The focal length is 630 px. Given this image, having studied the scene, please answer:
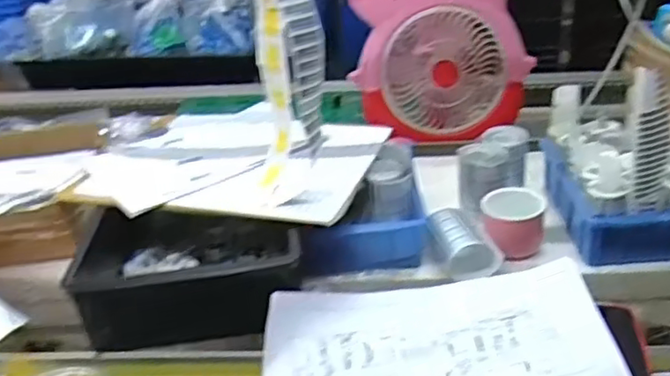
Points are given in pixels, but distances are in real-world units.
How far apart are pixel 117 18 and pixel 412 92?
0.880 m

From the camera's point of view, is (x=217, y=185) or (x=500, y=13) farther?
(x=500, y=13)

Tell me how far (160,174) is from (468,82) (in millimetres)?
471

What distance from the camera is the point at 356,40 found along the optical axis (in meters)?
0.919

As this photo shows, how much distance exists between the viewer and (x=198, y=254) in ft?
2.245

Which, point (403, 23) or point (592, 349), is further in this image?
point (403, 23)

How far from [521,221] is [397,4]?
40.2 centimetres

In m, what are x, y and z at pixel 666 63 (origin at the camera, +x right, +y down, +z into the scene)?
(0.364, -0.137, 0.675)

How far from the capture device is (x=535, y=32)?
1448 millimetres

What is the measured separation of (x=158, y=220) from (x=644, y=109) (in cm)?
50.2

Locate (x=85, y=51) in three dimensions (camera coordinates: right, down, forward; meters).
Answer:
(-0.539, -0.295, 1.394)

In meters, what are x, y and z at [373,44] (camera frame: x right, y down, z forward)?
(0.056, -0.206, 0.905)

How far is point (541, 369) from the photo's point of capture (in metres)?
0.504

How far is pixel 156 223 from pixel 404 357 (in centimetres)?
31.8

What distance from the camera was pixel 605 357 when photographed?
1.619ft

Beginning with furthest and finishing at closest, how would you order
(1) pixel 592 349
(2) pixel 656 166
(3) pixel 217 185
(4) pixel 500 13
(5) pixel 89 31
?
(5) pixel 89 31 → (4) pixel 500 13 → (3) pixel 217 185 → (2) pixel 656 166 → (1) pixel 592 349

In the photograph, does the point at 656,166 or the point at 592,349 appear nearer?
the point at 592,349

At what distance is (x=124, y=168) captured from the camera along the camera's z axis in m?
0.690

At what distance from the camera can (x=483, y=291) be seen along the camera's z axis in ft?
1.890

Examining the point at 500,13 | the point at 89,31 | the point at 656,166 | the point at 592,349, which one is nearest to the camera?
the point at 592,349

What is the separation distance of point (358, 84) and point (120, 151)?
1.189 feet

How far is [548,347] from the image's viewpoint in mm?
517

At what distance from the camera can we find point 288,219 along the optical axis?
1.940 feet
